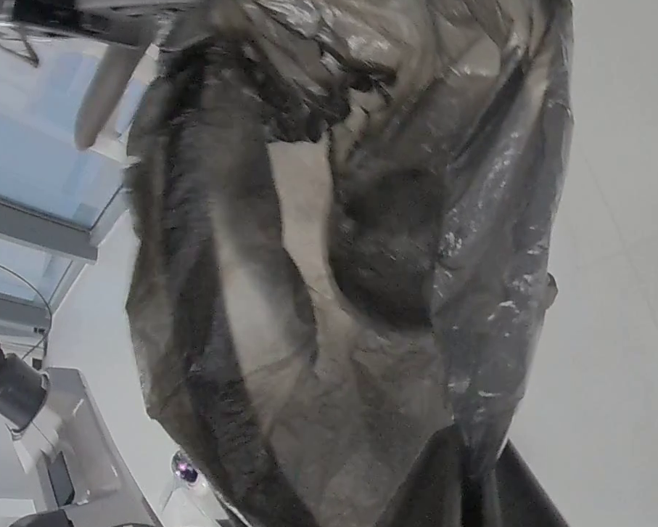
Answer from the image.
Taking depth into account, the point at <624, 12> and the point at <619, 133> are 24.0 cm apart.
The camera sees the point at <601, 317> at a depth of 36.6 cm.
The actual distance between the point at <611, 490> and the point at <199, 521> is close to 49.2 cm.
The camera sees the point at <619, 133> at a depth of 37.9 cm.
Along the camera's viewing axis, the point at <654, 366> is 30.8 cm out.
The 3D distance between the point at <654, 366> and the point at <601, 317> comes to 8.8 cm.
The point at <624, 12> has a depth from the camera of 38.8 cm.
